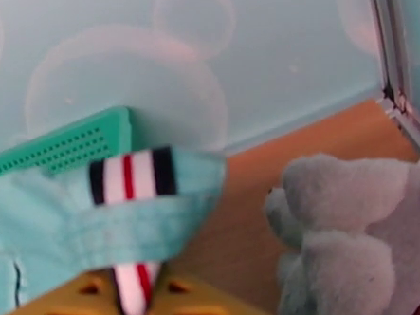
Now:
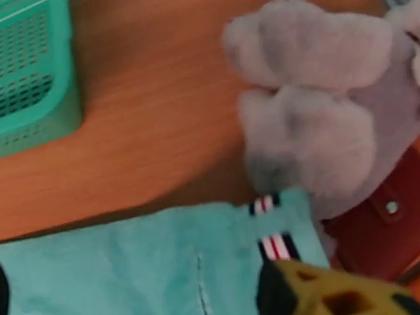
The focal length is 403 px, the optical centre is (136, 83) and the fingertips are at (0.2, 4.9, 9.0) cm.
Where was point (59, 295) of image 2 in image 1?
out of view
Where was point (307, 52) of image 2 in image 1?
[320, 194]
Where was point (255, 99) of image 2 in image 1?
[290, 256]
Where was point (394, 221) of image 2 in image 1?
out of view
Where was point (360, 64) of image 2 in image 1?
[373, 199]
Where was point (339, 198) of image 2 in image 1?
out of view
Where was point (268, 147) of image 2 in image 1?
[293, 291]
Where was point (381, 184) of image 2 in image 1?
out of view
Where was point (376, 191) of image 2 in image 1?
out of view
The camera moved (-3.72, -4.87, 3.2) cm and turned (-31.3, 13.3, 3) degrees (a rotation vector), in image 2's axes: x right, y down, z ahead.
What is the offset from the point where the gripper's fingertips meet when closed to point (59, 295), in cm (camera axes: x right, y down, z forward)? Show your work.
In image 1: out of view, so can't triangulate
Depth by eye ≈ 30.6 cm
Right of the camera ≈ -6.7 cm
Down from the camera ≈ 18.3 cm
Offset = (right, down, depth) - fingertips = (-6.7, 18.3, 30.6) - (0.2, 4.9, 9.0) = (-6.9, 13.4, 21.6) cm
Between the fingers? no
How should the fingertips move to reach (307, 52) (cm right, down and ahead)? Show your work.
In image 1: (320, 194)
Lens distortion: too large to triangulate
Depth by eye ≈ 21.0 cm
Right of the camera ≈ 9.6 cm
Down from the camera ≈ -1.7 cm
Offset = (right, down, depth) - fingertips = (9.6, -1.7, 21.0) - (0.2, 4.9, 9.0) = (9.4, -6.6, 12.0) cm
Between the fingers? no
